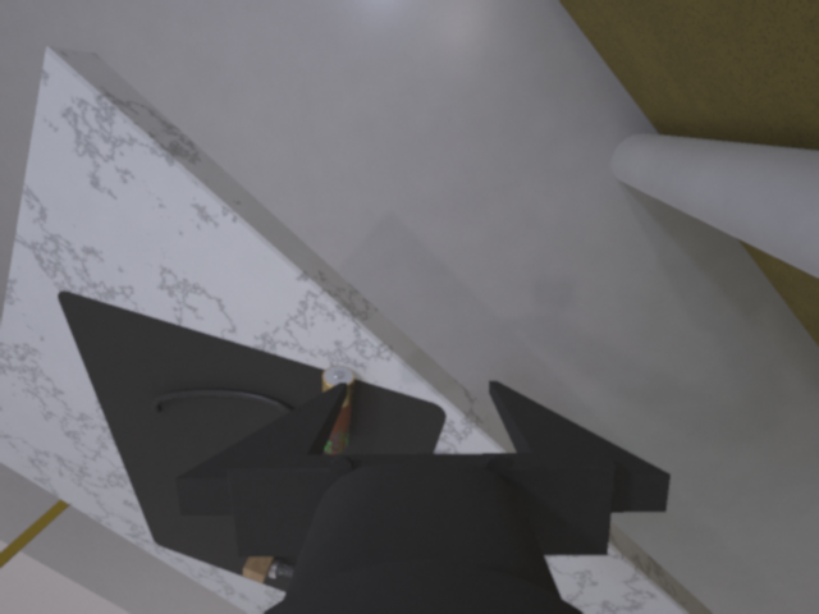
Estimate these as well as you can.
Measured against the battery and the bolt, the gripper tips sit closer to the battery.
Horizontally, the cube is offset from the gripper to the left.
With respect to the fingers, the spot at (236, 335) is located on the left.
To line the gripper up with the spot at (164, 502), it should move 29.6 cm to the left and 23.7 cm down.
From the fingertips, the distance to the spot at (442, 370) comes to 11.1 cm.
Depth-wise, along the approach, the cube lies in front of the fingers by 18.8 cm.
